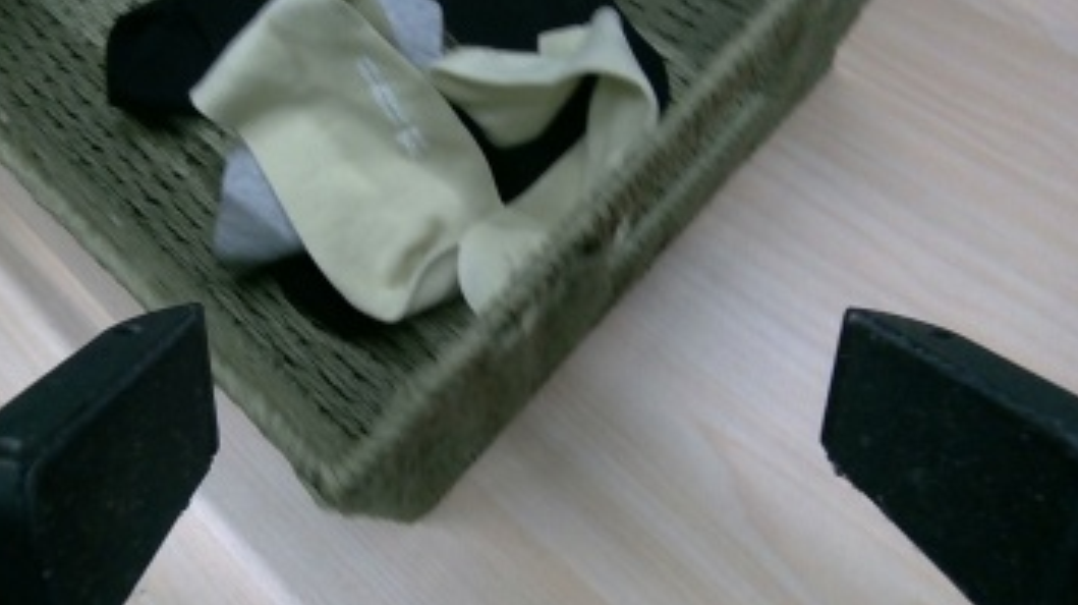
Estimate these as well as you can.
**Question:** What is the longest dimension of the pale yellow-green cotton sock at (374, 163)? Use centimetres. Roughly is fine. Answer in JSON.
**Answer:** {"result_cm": 12}

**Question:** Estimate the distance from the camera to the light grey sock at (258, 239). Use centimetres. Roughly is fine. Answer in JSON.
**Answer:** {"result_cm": 25}

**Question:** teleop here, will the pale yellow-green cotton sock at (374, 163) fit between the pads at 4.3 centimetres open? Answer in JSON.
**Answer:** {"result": false}

